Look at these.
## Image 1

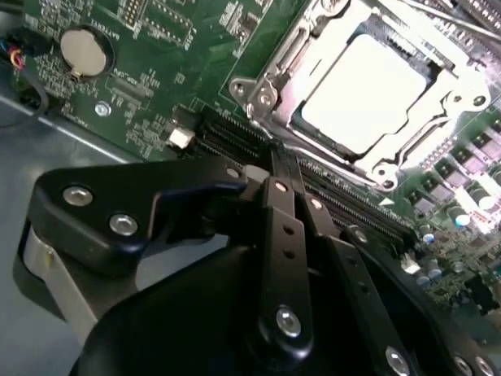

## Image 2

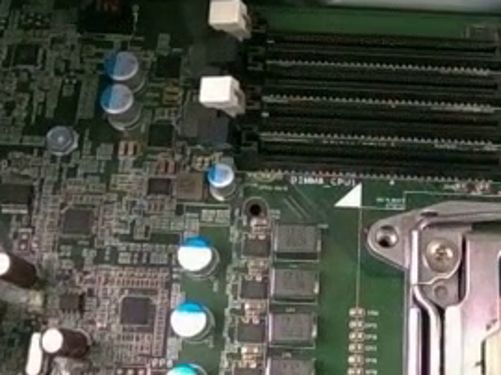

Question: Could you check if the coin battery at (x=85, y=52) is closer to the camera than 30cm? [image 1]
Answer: yes

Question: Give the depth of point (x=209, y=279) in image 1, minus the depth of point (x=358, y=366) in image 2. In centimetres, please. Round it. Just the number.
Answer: -9

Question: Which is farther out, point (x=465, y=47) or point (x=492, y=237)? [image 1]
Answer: point (x=492, y=237)

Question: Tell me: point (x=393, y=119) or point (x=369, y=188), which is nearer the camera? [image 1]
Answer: point (x=393, y=119)

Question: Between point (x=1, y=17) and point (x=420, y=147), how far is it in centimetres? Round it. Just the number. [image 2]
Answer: 12

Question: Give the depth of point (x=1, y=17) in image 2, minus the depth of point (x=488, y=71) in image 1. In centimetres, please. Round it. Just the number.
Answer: 7

